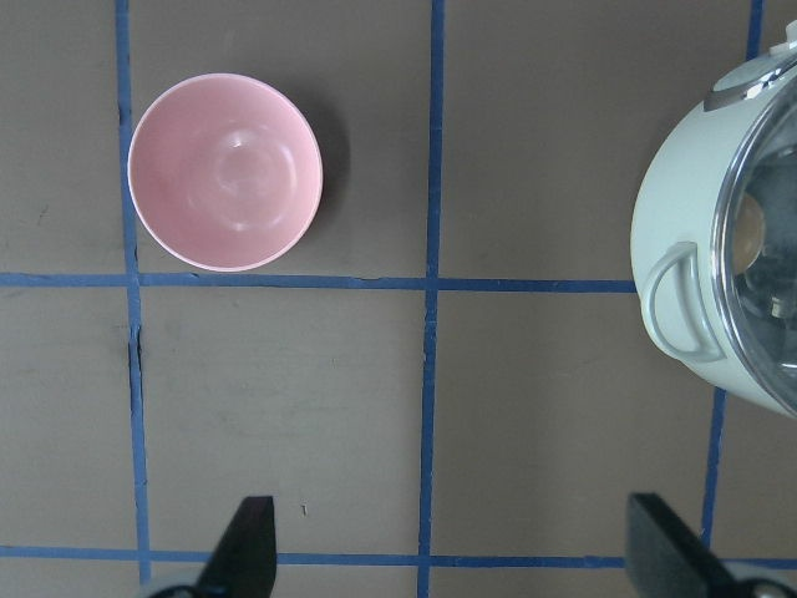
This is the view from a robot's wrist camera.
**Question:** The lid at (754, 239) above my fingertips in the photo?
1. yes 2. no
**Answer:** 1

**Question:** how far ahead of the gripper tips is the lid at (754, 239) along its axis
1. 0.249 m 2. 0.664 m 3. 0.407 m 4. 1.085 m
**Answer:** 1

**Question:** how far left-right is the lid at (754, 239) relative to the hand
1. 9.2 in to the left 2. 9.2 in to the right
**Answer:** 2

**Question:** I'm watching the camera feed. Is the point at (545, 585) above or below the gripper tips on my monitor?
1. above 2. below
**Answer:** 2

